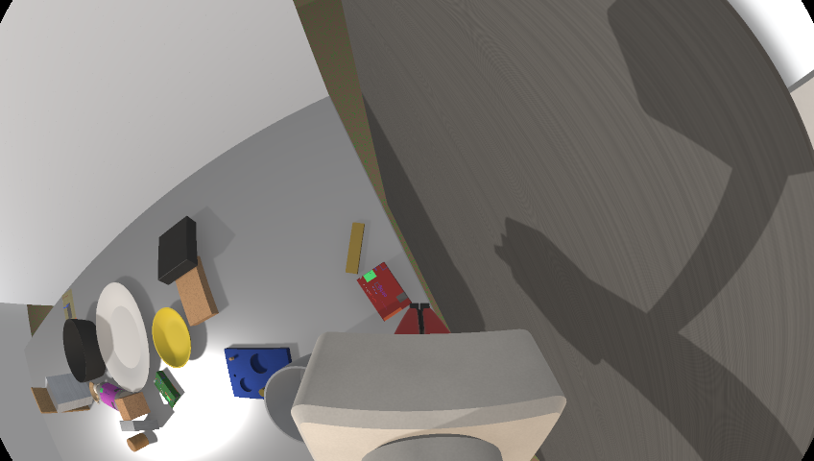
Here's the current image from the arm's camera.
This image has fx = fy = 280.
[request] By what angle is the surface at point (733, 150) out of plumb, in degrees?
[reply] 0
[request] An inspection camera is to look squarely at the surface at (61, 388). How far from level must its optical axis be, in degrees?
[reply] 0
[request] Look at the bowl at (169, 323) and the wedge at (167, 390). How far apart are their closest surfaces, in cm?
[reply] 4.4
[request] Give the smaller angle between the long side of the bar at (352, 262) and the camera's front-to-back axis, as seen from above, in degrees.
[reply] 6
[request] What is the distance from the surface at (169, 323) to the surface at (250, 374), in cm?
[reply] 20.2
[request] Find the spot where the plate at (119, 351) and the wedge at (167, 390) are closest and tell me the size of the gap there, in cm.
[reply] 1.7
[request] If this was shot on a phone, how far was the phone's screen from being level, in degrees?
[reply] 10
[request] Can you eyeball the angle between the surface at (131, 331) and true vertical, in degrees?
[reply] 90
